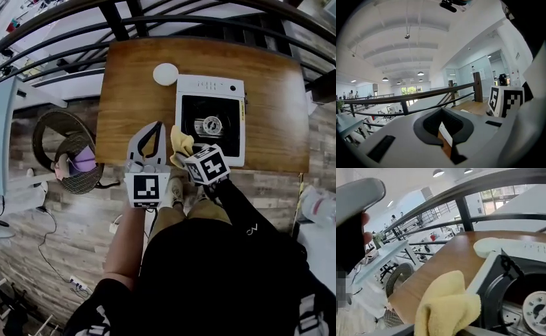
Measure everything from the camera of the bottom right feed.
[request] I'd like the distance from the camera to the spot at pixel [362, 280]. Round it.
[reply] Maybe 86 centimetres.
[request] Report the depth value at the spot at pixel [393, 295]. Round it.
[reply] Close to 37 centimetres.
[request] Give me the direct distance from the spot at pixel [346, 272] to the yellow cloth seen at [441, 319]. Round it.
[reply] Roughly 14 centimetres.
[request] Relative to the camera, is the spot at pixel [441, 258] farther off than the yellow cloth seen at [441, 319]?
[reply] yes
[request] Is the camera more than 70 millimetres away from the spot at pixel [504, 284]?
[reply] yes
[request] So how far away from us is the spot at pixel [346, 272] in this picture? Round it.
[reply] Maybe 10 centimetres.
